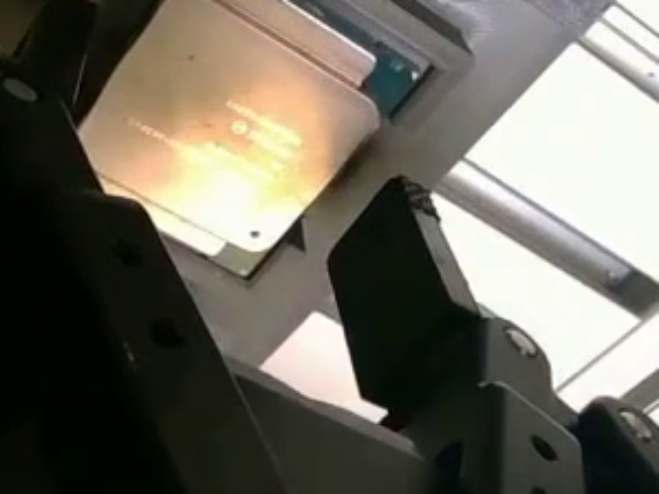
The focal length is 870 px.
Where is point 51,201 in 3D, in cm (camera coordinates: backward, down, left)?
(-8.9, -0.5, 2.9)

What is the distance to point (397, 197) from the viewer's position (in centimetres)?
15.1

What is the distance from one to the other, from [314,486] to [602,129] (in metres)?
0.119

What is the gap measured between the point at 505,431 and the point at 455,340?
2.7 cm

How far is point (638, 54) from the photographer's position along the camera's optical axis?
170mm

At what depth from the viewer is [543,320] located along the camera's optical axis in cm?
20.9

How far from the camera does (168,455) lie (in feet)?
0.218

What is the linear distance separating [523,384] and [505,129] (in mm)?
73

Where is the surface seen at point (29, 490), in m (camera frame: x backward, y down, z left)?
(-0.068, 0.019, 0.024)

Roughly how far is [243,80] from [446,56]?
0.112 ft

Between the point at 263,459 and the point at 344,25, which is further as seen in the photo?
the point at 344,25

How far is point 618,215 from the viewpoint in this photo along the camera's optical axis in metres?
0.192

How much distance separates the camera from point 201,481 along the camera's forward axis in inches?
2.61

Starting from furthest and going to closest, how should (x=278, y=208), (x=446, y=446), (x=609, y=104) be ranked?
(x=609, y=104) → (x=278, y=208) → (x=446, y=446)

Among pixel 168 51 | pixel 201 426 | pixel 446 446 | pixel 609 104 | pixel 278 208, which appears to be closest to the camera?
pixel 201 426

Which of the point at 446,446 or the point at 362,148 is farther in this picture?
the point at 362,148

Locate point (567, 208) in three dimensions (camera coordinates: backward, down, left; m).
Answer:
(-0.190, -0.008, -0.048)

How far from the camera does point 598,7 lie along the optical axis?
13.0cm

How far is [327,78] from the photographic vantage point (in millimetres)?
140

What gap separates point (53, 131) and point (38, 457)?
45 millimetres

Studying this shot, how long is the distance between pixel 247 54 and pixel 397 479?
0.072 metres

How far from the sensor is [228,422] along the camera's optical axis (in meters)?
0.074

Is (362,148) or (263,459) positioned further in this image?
(362,148)
